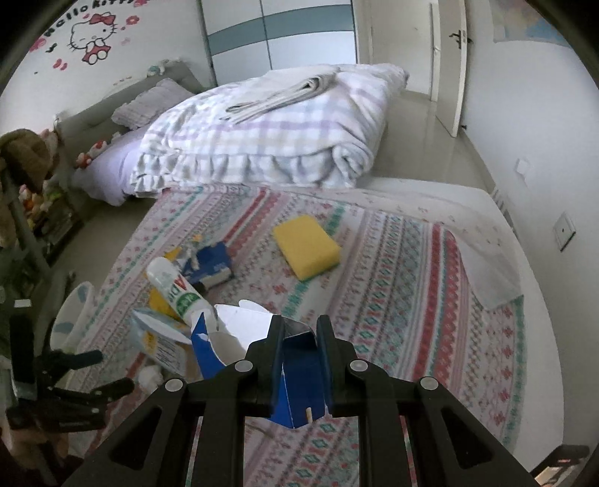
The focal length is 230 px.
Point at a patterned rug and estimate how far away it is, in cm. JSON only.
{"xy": [398, 296], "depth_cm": 25.6}
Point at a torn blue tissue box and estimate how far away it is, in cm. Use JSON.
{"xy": [300, 403], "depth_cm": 10.5}
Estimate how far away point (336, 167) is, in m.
0.358
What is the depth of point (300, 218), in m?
0.316
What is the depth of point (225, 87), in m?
0.544
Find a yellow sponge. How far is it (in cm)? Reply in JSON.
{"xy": [310, 252], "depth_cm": 27.7}
